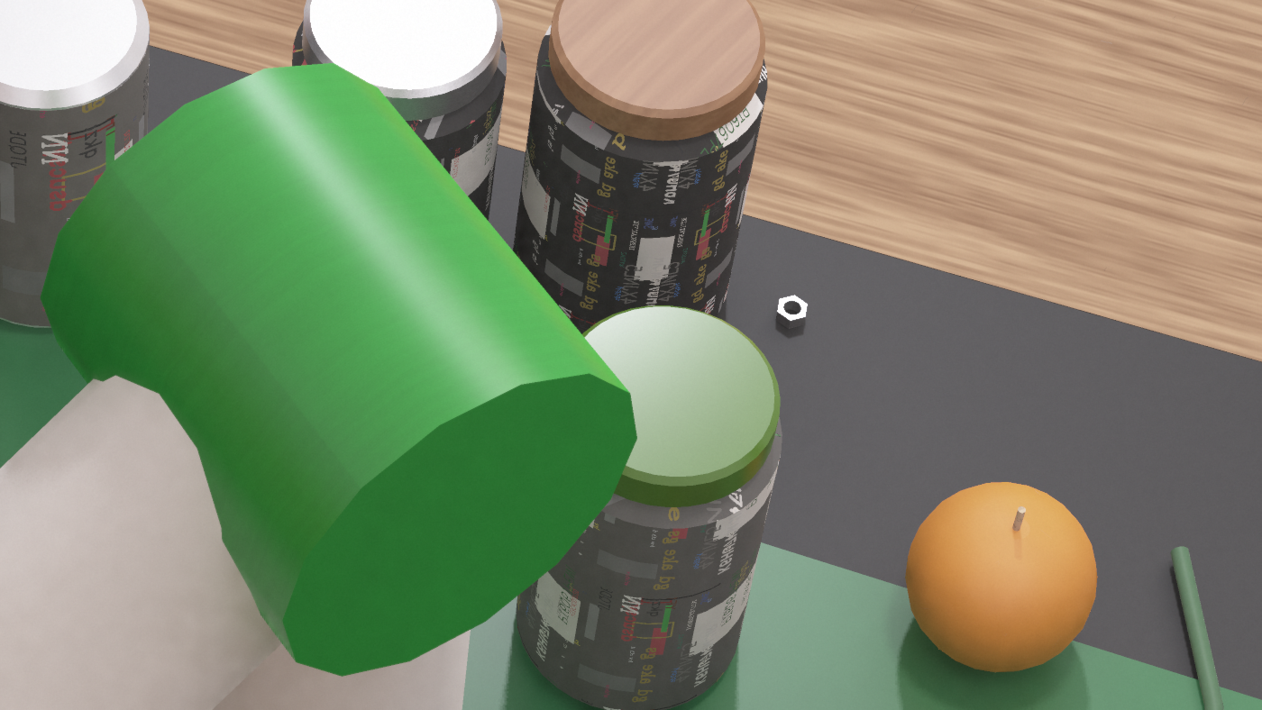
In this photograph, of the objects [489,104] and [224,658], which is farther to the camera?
[489,104]

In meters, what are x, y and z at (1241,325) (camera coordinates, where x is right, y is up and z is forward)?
(0.359, 0.017, 2.542)

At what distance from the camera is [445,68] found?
53.73 inches

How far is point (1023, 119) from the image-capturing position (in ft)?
8.597

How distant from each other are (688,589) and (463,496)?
15.50 inches

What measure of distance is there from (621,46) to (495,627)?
0.625ft

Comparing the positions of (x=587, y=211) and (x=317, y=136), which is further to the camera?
(x=587, y=211)

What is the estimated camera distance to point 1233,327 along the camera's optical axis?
8.336ft

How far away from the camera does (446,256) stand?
3.040ft

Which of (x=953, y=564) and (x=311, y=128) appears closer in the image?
(x=311, y=128)

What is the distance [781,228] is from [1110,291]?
3.520 feet

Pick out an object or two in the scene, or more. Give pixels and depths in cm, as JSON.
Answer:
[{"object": "jar", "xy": [640, 153], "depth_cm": 136.9}]

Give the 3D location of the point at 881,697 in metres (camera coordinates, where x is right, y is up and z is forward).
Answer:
(0.080, -0.110, 1.387)

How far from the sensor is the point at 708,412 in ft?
4.218

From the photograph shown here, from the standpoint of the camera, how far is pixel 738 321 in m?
1.474

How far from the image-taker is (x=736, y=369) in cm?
129.6

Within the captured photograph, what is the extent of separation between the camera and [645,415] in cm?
128.2

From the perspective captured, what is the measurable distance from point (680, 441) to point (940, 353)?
21.8 centimetres
